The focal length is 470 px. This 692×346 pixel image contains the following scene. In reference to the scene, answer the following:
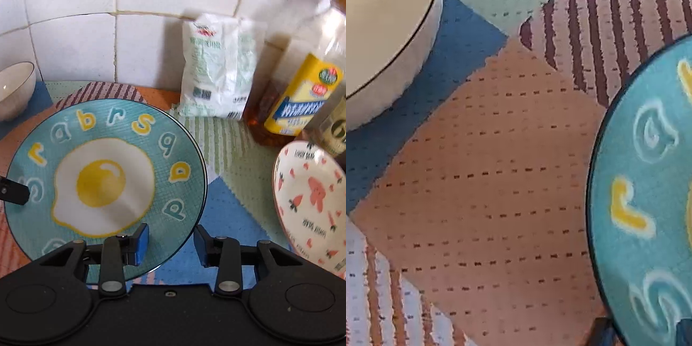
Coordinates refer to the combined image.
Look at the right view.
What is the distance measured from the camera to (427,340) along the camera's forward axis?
192 mm

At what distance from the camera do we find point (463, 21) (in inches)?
9.80

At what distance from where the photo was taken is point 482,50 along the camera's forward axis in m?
0.242

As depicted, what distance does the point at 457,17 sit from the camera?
250mm

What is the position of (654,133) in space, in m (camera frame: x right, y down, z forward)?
(0.056, -0.017, 0.190)

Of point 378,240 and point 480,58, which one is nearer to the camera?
point 378,240

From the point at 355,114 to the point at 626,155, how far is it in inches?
4.39

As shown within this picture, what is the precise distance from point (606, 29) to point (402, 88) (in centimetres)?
11.3

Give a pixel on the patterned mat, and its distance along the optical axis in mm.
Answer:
[435,185], 217 mm

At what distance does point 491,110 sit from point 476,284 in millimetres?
83

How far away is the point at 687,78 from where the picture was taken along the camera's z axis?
7.63 inches

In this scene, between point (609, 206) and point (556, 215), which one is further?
point (556, 215)

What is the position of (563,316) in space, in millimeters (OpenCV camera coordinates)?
(18, 61, 192)

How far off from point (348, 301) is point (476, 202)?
0.249 feet

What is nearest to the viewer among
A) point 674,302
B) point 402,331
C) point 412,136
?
point 674,302

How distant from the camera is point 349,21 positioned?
225mm

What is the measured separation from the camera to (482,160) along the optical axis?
0.220 m

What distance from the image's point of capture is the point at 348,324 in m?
0.197
